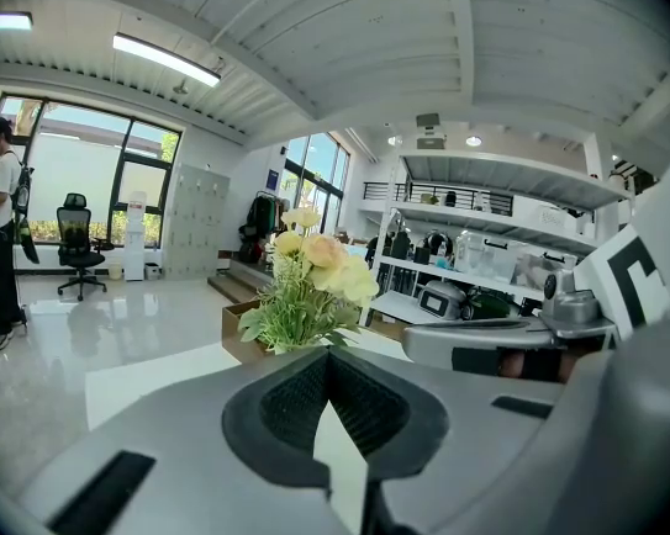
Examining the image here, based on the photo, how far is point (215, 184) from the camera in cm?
252.2

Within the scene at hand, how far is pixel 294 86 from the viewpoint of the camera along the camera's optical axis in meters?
1.649

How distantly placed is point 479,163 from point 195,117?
3883mm

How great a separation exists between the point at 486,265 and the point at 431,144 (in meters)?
1.062

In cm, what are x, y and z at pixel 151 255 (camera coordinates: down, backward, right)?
(-15.2, -222.3, -295.6)

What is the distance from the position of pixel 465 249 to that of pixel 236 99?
3.334m

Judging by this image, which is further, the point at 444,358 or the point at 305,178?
the point at 305,178

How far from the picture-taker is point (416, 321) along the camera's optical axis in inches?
48.46

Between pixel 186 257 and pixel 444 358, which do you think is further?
pixel 186 257

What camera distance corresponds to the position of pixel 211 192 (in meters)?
2.516

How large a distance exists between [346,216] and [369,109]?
16.809ft

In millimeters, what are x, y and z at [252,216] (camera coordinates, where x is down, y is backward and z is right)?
(-1025, -3442, -1657)

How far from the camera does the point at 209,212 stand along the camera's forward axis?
2.582 m

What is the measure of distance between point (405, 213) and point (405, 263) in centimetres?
51.2

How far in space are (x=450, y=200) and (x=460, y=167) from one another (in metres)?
0.299

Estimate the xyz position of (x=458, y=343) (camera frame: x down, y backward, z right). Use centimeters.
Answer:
(4.4, -9.4, 7.1)

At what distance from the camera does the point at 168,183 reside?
2.346 m

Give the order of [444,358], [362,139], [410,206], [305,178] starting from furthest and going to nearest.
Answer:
[362,139] > [305,178] > [410,206] > [444,358]

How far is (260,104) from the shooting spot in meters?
2.022

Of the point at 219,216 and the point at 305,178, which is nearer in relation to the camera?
the point at 219,216

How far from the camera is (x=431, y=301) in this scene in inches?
53.60

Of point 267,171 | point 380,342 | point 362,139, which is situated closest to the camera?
point 380,342

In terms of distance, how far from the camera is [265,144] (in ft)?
9.337
